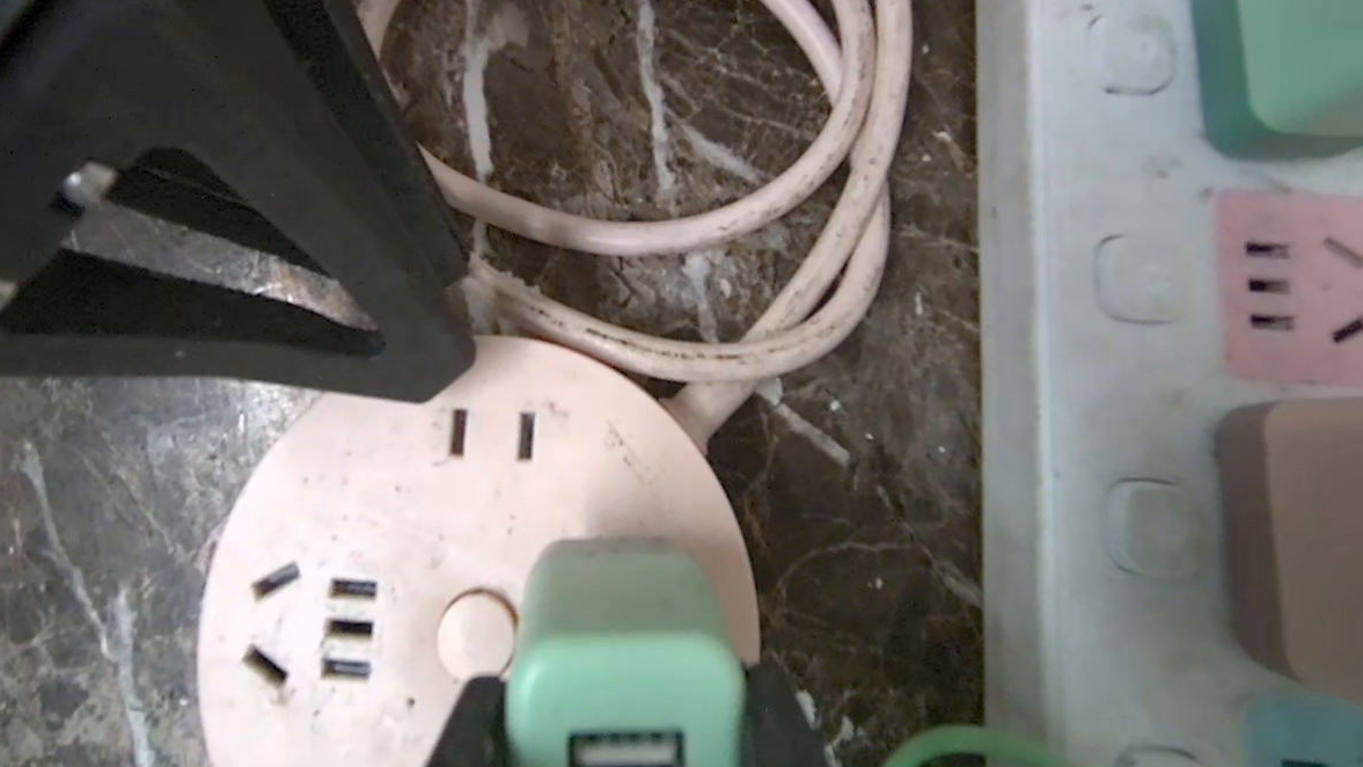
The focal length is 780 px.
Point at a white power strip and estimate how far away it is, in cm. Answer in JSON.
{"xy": [1082, 187], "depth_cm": 14.8}
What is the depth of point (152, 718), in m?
0.164
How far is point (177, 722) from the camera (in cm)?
16.4
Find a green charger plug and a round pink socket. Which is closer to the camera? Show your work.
Green charger plug: pixel (624, 766), depth ≈ 7.9 cm
Round pink socket: pixel (358, 546), depth ≈ 14.1 cm
Comparison: 7.9 < 14.1
Closer to the camera: green charger plug
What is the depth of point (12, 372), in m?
0.101
